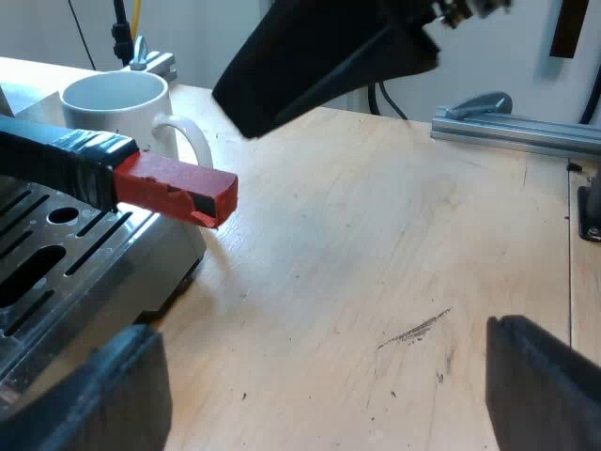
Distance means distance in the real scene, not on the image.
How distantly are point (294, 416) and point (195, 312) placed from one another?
0.348 feet

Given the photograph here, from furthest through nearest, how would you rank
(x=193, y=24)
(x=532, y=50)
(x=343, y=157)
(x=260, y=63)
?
1. (x=193, y=24)
2. (x=532, y=50)
3. (x=343, y=157)
4. (x=260, y=63)

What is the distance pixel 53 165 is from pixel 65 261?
0.113 meters

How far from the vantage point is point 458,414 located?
12.54 inches

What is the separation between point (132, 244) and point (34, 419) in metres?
0.273

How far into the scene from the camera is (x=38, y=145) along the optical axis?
23.4cm

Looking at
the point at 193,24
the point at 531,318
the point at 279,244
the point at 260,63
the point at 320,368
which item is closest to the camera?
the point at 260,63

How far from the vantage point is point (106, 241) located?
348 mm

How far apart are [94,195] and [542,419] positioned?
19.0 cm

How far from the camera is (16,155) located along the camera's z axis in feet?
0.798

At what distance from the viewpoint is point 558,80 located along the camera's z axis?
109.0 centimetres

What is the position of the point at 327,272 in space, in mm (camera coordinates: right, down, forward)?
(14, 24, 417)

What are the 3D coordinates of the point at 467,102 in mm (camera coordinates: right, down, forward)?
(171, -147, 617)

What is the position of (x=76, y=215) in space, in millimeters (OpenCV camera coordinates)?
(-152, -16, 375)

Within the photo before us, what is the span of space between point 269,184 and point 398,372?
0.766 feet

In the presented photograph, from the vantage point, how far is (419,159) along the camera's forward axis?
556mm

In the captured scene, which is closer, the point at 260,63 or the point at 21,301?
the point at 260,63

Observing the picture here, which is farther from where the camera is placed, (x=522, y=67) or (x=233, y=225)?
(x=522, y=67)

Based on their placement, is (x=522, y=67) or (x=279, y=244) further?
(x=522, y=67)

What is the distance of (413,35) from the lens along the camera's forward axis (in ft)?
0.658

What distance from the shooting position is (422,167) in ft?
1.784

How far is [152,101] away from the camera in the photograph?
42.4 cm

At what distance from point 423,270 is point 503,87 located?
844 mm
